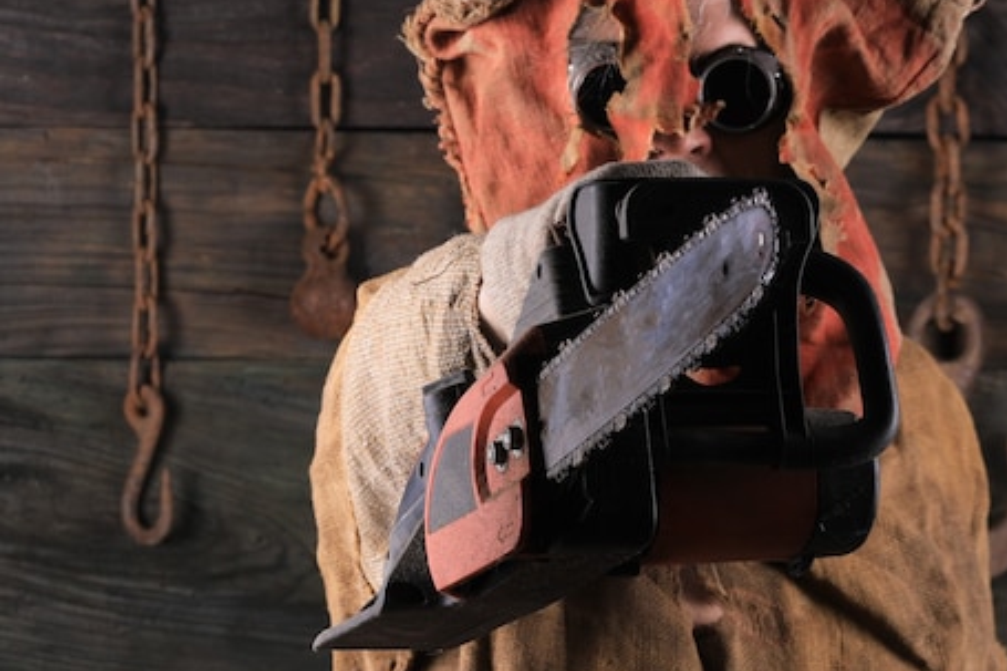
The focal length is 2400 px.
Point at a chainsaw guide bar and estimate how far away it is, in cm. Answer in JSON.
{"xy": [658, 331], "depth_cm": 104.6}
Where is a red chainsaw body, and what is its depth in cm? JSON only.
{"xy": [481, 481], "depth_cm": 117.1}
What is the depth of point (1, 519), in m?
2.141
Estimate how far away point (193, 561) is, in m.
2.151
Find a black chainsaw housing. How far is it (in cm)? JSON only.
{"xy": [665, 430], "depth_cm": 114.9}
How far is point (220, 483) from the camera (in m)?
2.159
